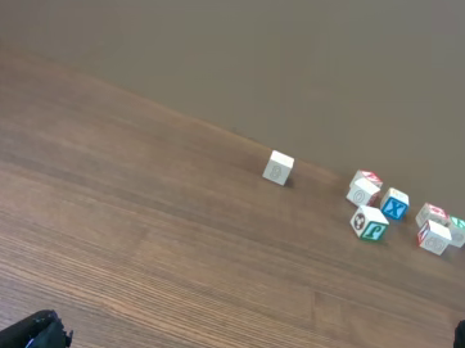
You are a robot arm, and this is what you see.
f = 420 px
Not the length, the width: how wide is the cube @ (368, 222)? I'd put it at 41 mm.
